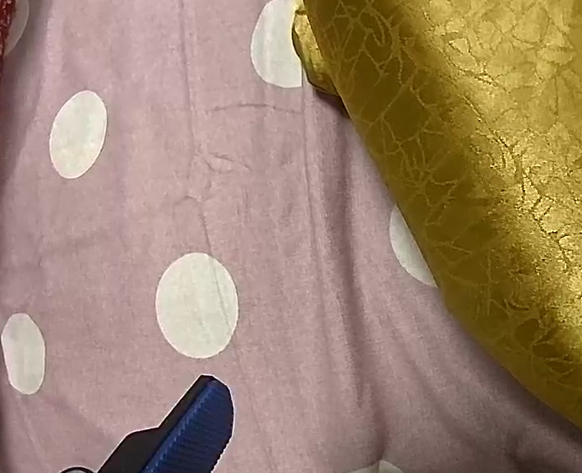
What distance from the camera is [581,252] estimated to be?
0.173 meters

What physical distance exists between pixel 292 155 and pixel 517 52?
17.9 centimetres

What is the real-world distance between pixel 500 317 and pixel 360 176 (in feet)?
0.471

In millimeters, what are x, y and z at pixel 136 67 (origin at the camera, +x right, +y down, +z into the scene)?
(-127, -128, 373)

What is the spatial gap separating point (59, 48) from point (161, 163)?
6.84 inches

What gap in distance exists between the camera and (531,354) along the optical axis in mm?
191

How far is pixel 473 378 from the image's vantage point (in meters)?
0.283

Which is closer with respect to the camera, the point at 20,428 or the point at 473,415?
the point at 473,415

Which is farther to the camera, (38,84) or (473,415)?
(38,84)

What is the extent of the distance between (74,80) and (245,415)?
0.301m

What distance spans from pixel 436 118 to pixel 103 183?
0.275m

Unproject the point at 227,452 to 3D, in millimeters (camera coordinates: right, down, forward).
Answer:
(-51, 148, 333)

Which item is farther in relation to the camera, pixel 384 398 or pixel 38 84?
pixel 38 84

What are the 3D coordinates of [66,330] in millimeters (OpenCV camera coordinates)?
(-186, 73, 380)

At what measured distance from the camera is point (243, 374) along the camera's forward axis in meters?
0.331

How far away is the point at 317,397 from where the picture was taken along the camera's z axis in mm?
314

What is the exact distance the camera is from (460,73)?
17.8 cm

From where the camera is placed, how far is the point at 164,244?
0.354 meters

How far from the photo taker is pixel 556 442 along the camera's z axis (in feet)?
0.866

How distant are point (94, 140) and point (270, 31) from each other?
0.533 ft

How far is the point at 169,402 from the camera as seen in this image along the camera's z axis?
1.143 feet
